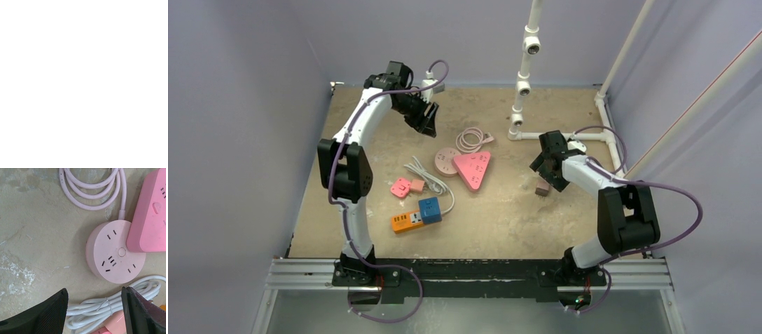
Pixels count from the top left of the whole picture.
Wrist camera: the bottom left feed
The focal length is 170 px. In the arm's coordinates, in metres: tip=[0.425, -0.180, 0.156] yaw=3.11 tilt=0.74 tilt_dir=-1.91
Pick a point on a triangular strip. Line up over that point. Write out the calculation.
Triangular strip: pixel (162, 218)
Spot straight below the gripper: (78, 264)
Error right in the picture ≈ 0.122 m
Error up in the picture ≈ 0.076 m
Picture right, in the arm's axes = (cos(yaw), sin(yaw)) = (cos(3.11), sin(3.11)) = (-1.000, 0.032)
Picture up, in the arm's axes = (-sin(yaw), cos(yaw)) = (-0.032, -1.000)
Move = error right · picture right + error up · picture up = 0.122 · (-1.000, 0.032) + 0.076 · (-0.032, -1.000) = (-0.124, -0.072) m
New position = tip + move = (0.425, -0.180) + (-0.124, -0.072) = (0.301, -0.252) m
Distance to move = √((-0.124)² + (-0.072)²) = 0.143 m
Lined up before the move (within 0.02 m)? 0.143 ≥ 0.02, so no
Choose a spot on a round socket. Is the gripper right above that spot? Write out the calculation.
Round socket: pixel (115, 253)
Spot straight below the gripper: (78, 264)
Error right in the picture ≈ 0.052 m
Error up in the picture ≈ 0.022 m
Picture right, in the arm's axes = (cos(yaw), sin(yaw)) = (cos(3.11), sin(3.11)) = (-1.000, 0.032)
Picture up, in the arm's axes = (-sin(yaw), cos(yaw)) = (-0.032, -1.000)
Move = error right · picture right + error up · picture up = 0.052 · (-1.000, 0.032) + 0.022 · (-0.032, -1.000) = (-0.053, -0.020) m
New position = tip + move = (0.425, -0.180) + (-0.053, -0.020) = (0.372, -0.200) m
Distance to move = √((-0.053)² + (-0.020)²) = 0.057 m
Lined up (within 0.02 m)? 0.057 ≥ 0.02, so no
